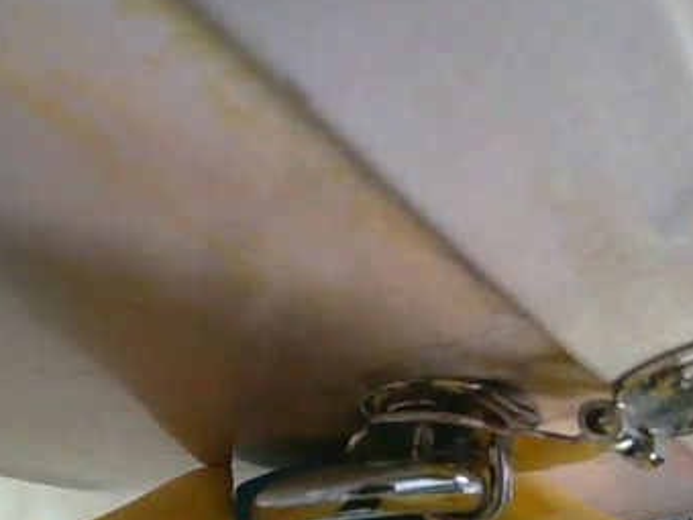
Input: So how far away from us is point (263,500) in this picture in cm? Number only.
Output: 7.6
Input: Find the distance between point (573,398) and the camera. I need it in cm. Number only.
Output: 7.5
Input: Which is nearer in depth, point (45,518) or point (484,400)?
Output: point (484,400)
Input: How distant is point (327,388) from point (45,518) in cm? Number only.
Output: 12.2
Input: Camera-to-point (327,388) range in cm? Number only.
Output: 7.8
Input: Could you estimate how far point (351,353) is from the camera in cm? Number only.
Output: 7.2
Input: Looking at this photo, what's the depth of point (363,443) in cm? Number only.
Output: 7.7
